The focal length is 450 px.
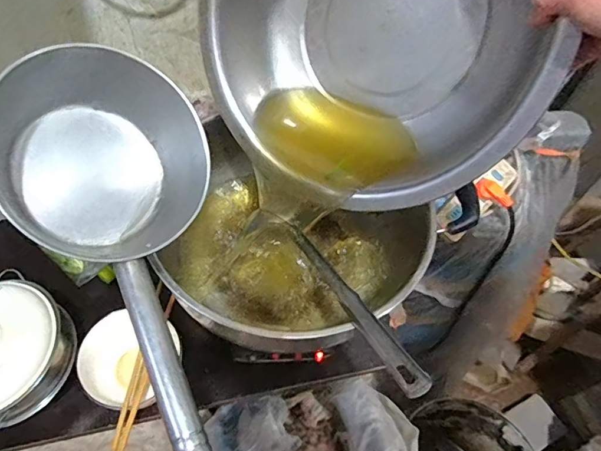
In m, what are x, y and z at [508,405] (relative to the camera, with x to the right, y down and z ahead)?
(0.590, 0.520, 1.356)

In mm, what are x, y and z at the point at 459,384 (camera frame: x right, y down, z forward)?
(465, 471, 1384)

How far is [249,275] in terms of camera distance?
604mm

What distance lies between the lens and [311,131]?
0.570m

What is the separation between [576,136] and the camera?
0.859 metres

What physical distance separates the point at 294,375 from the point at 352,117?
1.186 ft

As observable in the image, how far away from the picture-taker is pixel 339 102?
22.59 inches

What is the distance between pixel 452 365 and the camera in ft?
4.529

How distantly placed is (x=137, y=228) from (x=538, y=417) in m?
1.351

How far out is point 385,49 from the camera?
54.4 cm

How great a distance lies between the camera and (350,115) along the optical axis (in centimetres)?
56.8

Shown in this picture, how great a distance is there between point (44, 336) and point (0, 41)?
52.7cm

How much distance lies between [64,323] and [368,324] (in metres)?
0.393

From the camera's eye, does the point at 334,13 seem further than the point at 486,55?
Yes

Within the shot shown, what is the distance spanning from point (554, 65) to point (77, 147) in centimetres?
41.2

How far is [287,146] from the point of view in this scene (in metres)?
0.558

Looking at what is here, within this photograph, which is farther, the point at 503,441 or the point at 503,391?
the point at 503,391

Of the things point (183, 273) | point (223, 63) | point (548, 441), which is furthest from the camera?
point (548, 441)

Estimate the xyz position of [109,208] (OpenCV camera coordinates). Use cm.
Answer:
(-18.1, -1.5, 41.4)

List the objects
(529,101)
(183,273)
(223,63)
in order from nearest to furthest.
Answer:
(529,101) < (223,63) < (183,273)

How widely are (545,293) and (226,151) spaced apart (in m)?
1.062

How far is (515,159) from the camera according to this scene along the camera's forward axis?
861 mm

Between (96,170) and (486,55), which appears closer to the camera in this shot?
(96,170)
